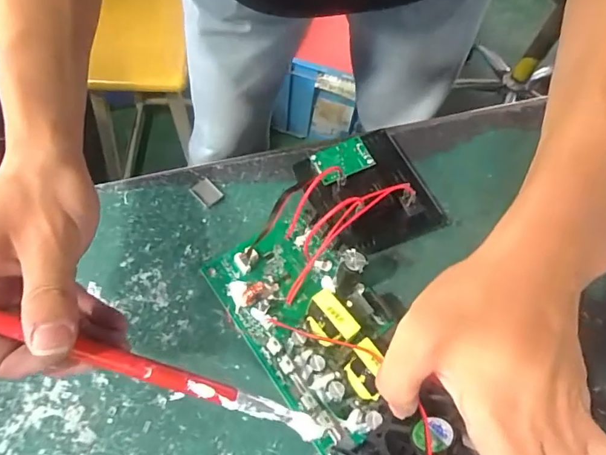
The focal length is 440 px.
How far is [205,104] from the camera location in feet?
2.02

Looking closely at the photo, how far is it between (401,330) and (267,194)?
0.560 ft

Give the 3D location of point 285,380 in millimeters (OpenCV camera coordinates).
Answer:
(-13, 100, 292)

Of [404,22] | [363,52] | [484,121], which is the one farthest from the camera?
[363,52]

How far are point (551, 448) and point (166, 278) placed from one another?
246 millimetres

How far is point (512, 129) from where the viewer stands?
42.8cm

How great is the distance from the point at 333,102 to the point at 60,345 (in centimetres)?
103.4

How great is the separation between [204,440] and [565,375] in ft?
0.66

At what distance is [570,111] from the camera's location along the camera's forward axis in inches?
9.42

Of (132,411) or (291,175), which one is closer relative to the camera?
(132,411)

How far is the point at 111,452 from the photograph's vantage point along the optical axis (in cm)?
26.4

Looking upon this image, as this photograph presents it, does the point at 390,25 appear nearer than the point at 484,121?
No

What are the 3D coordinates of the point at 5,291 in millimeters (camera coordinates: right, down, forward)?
(-150, 32, 207)

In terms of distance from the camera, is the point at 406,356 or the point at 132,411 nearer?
the point at 406,356

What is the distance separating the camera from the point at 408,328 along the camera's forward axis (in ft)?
0.78

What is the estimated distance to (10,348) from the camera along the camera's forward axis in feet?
0.66

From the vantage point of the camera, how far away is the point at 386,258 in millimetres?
349

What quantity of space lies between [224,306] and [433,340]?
0.15m

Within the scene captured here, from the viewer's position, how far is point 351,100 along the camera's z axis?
3.668 ft

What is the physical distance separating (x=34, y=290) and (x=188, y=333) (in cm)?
12.5

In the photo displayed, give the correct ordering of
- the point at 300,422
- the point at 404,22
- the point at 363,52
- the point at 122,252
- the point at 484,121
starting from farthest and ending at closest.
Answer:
1. the point at 363,52
2. the point at 404,22
3. the point at 484,121
4. the point at 122,252
5. the point at 300,422

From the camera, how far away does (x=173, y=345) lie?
0.981 ft

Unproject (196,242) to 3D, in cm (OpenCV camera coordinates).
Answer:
(-8.5, 1.1, 33.7)
